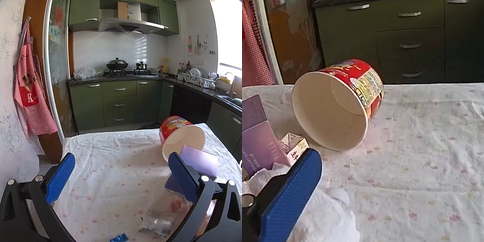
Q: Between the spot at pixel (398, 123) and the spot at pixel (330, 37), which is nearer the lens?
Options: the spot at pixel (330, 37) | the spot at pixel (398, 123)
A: the spot at pixel (398, 123)
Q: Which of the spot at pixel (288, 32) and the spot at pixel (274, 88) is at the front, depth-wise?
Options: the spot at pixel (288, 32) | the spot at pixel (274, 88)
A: the spot at pixel (274, 88)
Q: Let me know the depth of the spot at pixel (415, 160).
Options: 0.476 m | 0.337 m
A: 0.337 m
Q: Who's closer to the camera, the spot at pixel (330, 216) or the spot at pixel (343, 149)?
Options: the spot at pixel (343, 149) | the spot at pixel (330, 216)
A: the spot at pixel (330, 216)
